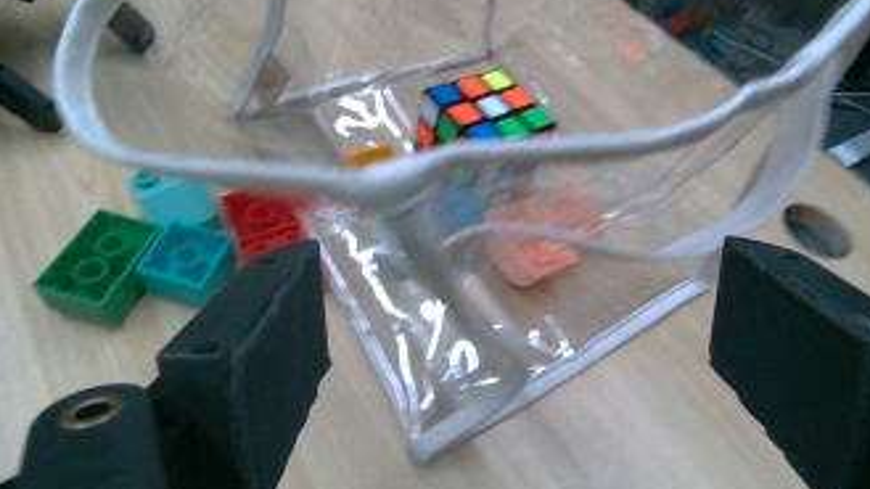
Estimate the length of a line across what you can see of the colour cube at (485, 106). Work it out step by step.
True size ≈ 6.7 cm
Edge pixels: (421, 114), (536, 101)
Size in the image = √((536 − 421)² + (114 − 101)²) = 116 px
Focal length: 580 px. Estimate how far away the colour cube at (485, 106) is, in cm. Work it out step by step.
Distance = focal length × true size / size in the image = 580 × 6.7 / 116 = 33.5 cm
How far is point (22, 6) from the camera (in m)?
0.391
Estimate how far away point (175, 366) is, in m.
0.065
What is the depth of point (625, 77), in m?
0.470
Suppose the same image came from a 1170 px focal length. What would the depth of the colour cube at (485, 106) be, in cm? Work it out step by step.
Distance = focal length × true size / size in the image = 1170 × 6.7 / 116 = 67.6 cm
